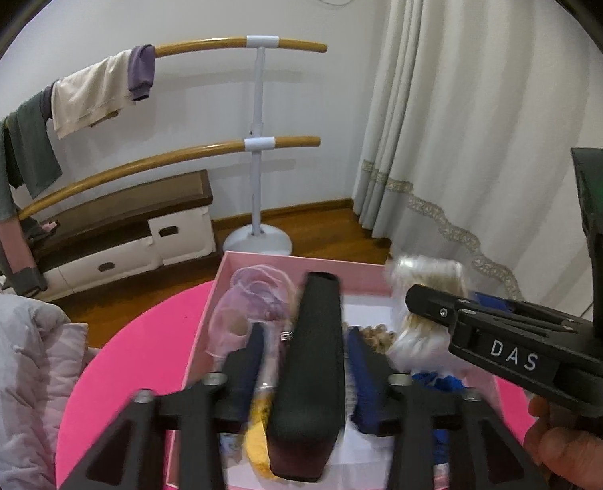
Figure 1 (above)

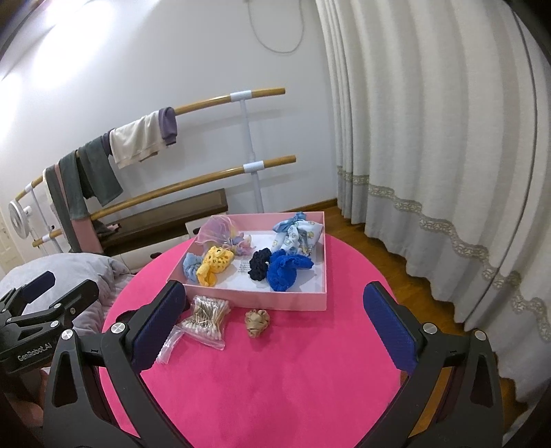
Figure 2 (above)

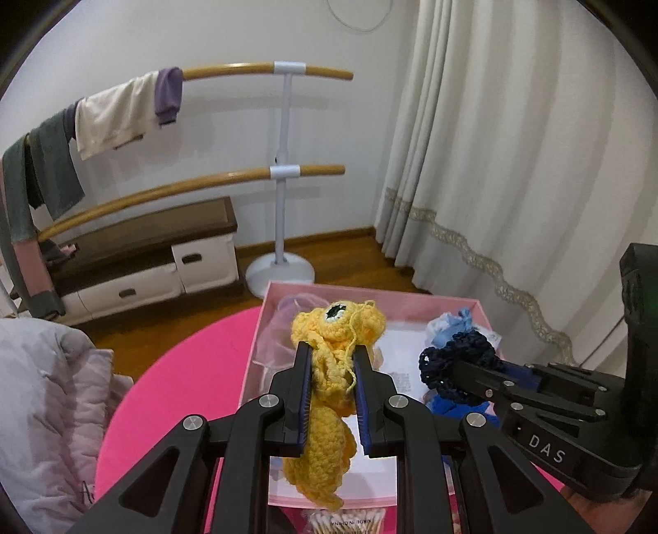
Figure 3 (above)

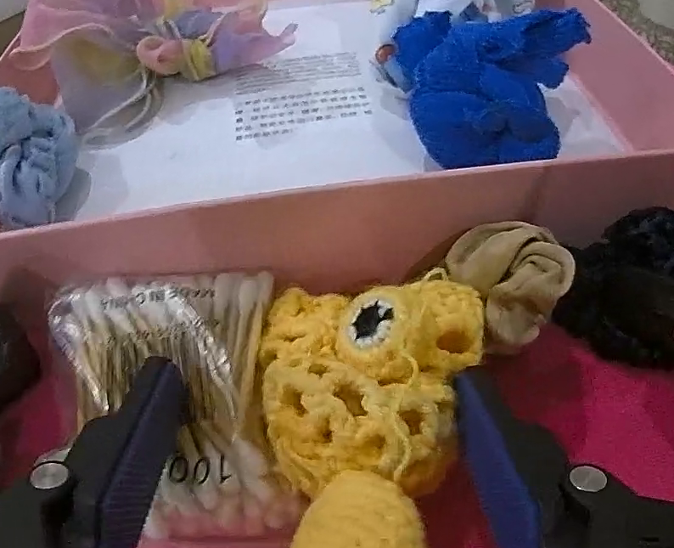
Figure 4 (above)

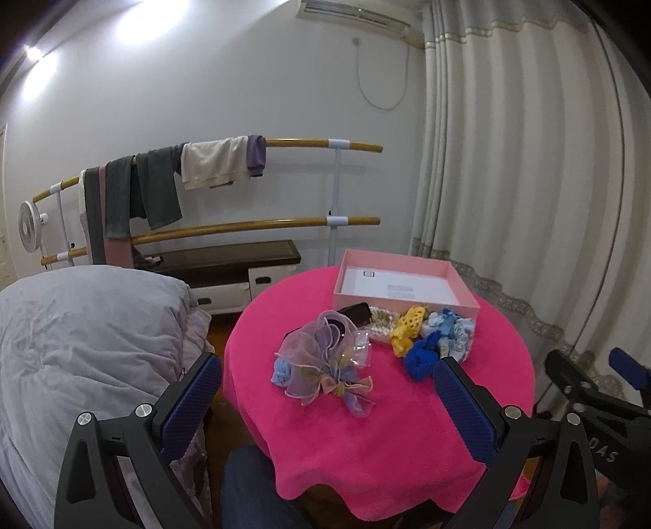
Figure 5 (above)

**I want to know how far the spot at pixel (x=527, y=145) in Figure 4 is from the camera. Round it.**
16 centimetres

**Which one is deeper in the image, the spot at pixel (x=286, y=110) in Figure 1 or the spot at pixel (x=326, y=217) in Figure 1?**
The spot at pixel (x=326, y=217) in Figure 1

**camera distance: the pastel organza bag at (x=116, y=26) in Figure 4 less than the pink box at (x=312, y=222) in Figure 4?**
No

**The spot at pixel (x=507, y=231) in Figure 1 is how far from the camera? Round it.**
68 centimetres

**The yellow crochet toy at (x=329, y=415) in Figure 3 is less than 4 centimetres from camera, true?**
No

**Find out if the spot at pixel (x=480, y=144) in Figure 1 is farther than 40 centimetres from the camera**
Yes

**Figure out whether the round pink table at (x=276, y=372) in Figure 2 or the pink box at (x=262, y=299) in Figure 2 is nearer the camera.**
The round pink table

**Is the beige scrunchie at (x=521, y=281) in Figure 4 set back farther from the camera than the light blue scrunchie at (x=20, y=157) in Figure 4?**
No

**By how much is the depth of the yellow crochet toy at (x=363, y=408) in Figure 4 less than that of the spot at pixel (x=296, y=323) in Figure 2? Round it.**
19 centimetres

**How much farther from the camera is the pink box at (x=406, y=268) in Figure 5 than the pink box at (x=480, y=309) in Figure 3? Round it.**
32 centimetres

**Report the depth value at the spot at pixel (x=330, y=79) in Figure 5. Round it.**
120 centimetres

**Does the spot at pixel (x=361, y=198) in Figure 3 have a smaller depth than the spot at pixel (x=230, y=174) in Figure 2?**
No

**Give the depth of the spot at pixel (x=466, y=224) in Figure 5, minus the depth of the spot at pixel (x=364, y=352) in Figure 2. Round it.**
105 centimetres

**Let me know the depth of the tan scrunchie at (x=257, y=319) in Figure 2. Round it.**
27 centimetres

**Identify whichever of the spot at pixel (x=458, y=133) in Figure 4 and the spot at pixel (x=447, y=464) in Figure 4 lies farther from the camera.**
The spot at pixel (x=458, y=133) in Figure 4

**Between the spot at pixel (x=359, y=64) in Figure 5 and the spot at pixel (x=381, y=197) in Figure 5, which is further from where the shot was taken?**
The spot at pixel (x=381, y=197) in Figure 5

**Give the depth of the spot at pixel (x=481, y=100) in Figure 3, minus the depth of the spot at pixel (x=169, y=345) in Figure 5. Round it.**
26 centimetres

